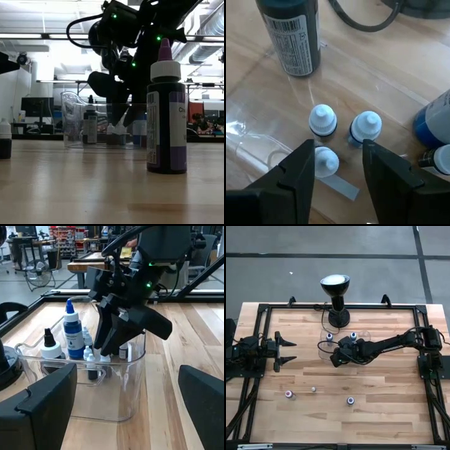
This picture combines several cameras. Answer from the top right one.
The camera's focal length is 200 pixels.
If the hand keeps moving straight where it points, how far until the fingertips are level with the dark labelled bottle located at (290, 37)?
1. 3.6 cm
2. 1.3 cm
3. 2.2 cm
1
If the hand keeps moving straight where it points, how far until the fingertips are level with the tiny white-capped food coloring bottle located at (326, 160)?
0.7 cm.
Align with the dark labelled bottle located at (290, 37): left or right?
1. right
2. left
2
